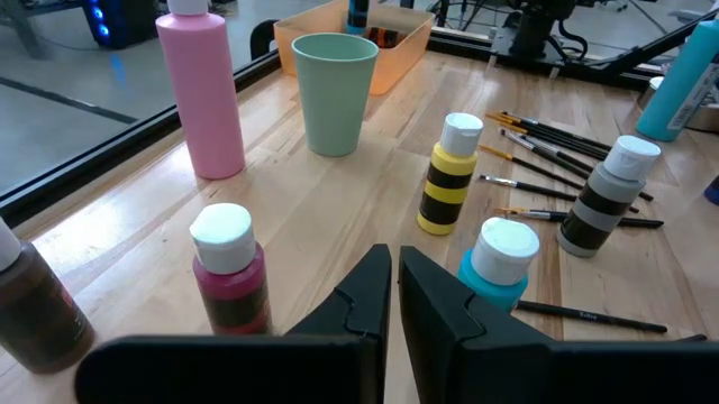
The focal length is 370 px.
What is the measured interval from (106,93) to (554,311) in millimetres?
2964

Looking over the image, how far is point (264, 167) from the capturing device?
1.209 feet

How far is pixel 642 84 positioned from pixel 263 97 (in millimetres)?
660

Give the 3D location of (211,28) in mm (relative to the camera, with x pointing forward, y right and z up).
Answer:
(271, -113, 133)

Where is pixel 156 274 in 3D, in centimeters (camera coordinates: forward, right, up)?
(25.4, -14.5, -4.8)

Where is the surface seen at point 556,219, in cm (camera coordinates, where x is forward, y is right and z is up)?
(34.4, 18.5, -1.3)

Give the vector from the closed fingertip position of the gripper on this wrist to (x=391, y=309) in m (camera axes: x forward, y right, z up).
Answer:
(0.137, 0.010, -0.051)

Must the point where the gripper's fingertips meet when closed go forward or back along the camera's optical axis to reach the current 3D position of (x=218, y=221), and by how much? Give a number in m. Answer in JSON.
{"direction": "forward", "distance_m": 0.064}

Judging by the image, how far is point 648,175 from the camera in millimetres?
430

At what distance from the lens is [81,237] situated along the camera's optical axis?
276 mm

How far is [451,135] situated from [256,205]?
173 millimetres

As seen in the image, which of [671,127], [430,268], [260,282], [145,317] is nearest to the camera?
[430,268]

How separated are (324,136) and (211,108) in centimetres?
11.4

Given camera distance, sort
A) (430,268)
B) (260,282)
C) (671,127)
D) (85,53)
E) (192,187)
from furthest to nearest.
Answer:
(85,53)
(671,127)
(192,187)
(260,282)
(430,268)

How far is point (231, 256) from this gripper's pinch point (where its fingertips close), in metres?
0.10

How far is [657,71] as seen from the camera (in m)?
0.66

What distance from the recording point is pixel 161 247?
0.27 m

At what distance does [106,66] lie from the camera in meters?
2.75

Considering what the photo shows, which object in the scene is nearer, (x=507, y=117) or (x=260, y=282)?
(x=260, y=282)

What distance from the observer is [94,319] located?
0.23 meters

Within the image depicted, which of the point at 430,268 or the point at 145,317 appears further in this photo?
the point at 145,317

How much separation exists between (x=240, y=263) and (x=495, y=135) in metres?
0.40

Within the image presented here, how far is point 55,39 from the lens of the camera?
10.145ft

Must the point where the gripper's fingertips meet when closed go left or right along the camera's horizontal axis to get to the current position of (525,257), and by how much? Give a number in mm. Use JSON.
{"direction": "right", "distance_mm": 66}

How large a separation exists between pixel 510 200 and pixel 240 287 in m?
0.28

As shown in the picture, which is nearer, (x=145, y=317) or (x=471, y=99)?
(x=145, y=317)

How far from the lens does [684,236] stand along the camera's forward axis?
0.34m
